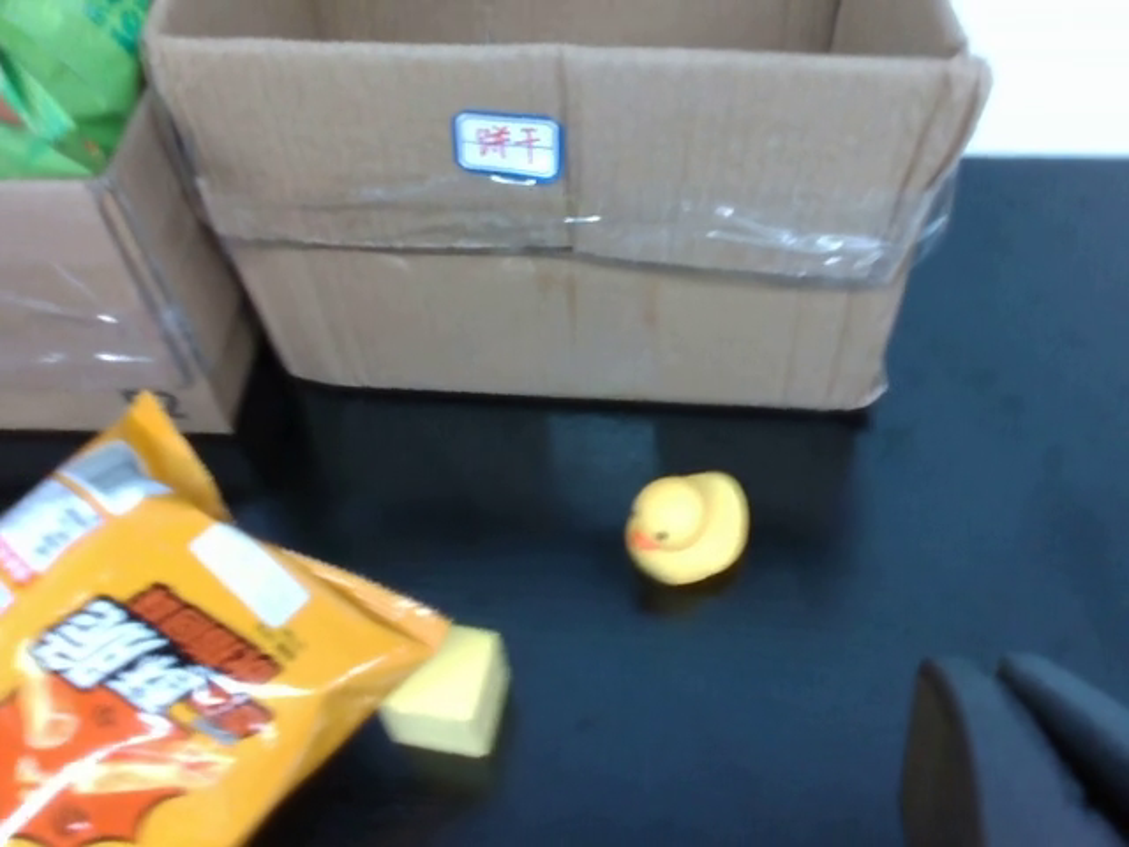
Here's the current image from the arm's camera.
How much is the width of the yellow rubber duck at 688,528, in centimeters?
~5 cm
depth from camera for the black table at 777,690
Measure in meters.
~0.41 m
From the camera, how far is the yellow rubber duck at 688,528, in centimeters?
~42 cm
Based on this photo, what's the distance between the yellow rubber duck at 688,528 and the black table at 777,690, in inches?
~3 in
